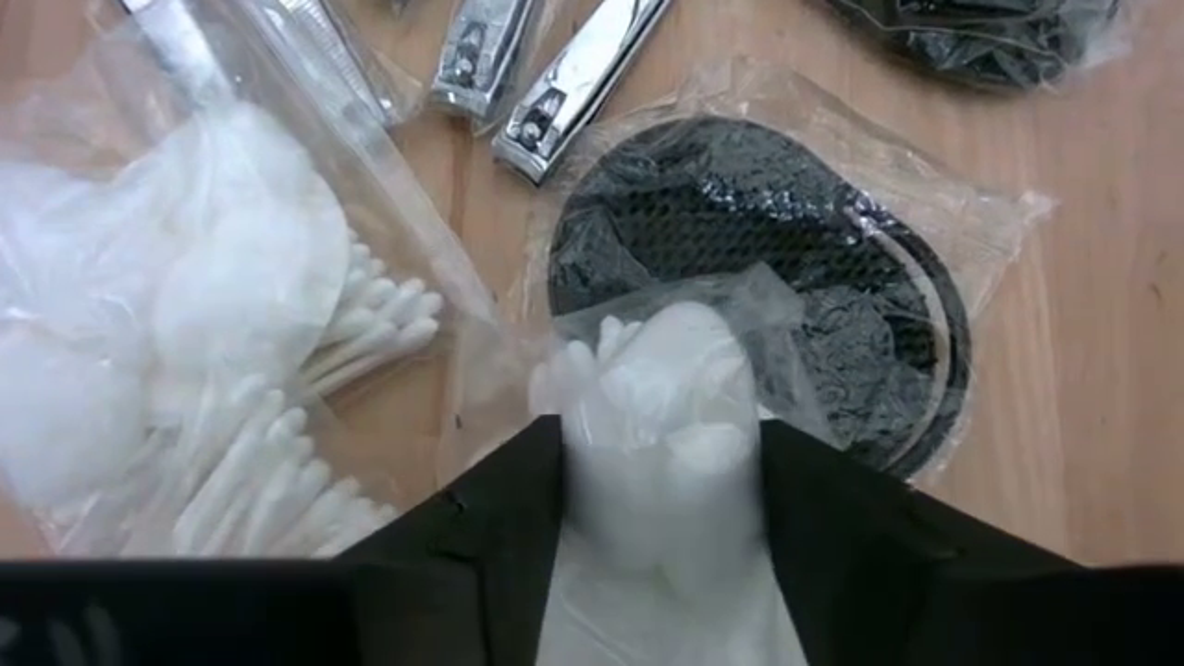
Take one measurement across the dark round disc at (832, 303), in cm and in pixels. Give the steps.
True span ~ 9.6 cm
Endpoints: (581, 183), (968, 368)
Span in pixels = sqrt((968 - 581)**2 + (368 - 183)**2) = 429 px
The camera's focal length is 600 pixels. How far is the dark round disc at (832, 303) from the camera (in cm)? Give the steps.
Depth = focal length * true span / span in pixels = 600 * 9.6 / 429 = 13.4 cm
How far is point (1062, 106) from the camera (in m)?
0.147
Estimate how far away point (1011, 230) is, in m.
0.140
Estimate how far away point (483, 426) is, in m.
0.128
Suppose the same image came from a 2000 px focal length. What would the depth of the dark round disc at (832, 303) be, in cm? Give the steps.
Depth = focal length * true span / span in pixels = 2000 * 9.6 / 429 = 44.8 cm
